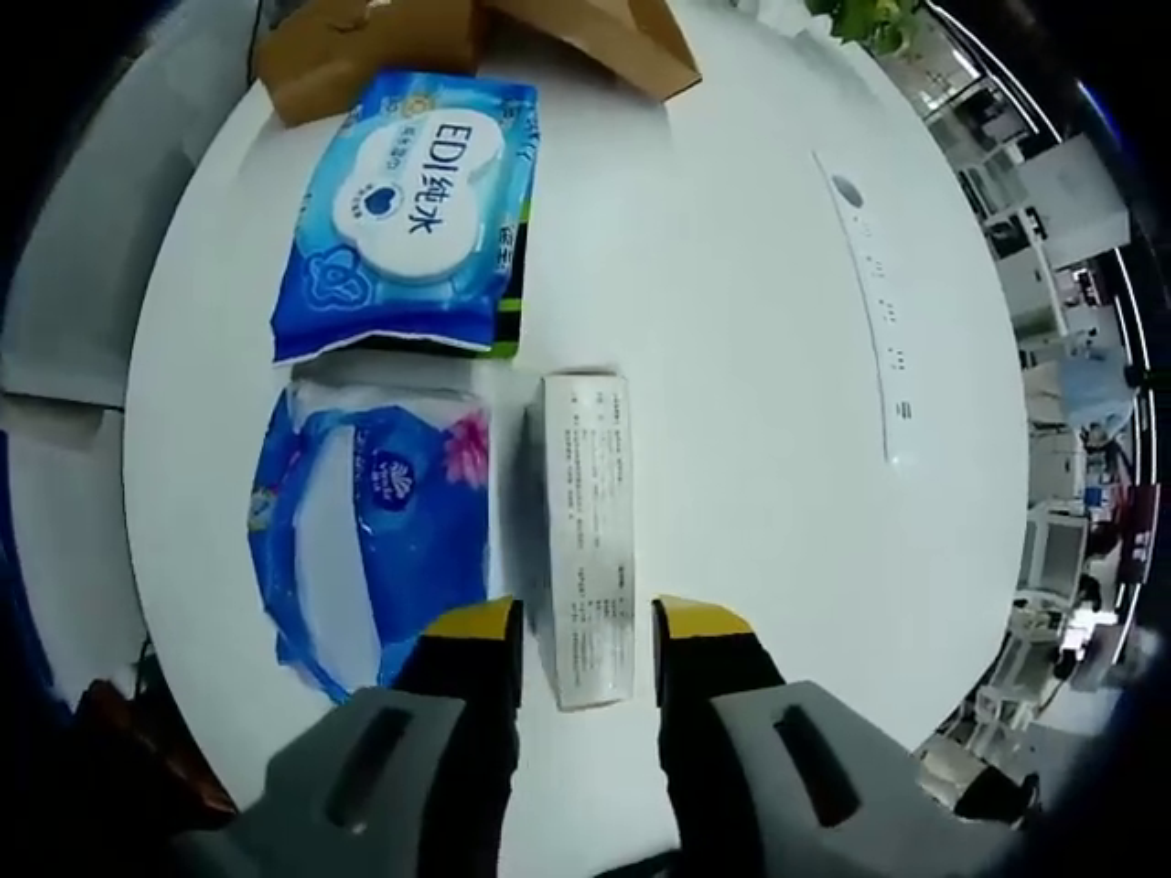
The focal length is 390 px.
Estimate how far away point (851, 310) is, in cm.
22.9
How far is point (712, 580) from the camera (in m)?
0.190
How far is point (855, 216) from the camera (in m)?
0.247
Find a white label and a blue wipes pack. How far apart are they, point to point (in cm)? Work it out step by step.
White label: at (588, 428), depth ≈ 11.9 cm
Blue wipes pack: at (405, 236), depth ≈ 13.5 cm
Offset across the image ≈ 11.2 cm
Depth offset = 13.5 - 11.9 = 1.6 cm
Total distance = √(offset across the image² + depth offset²) = √(11.2² + 1.6²) = 11.3 cm
